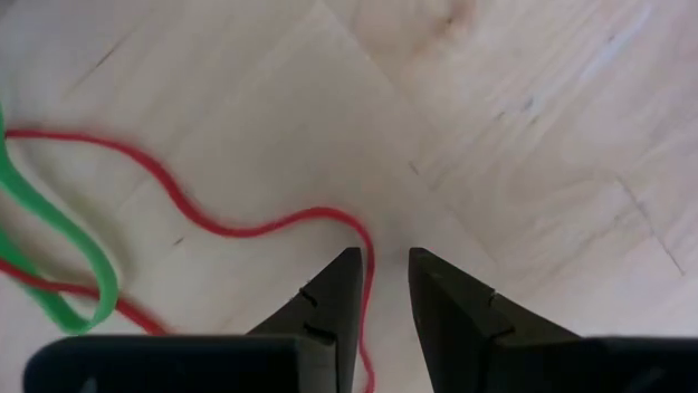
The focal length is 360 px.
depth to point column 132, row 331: 4.6 inches.
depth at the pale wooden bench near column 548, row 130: 4.2 inches.
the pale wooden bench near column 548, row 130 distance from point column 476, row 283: 2.2 inches.
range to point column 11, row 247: 4.2 inches.
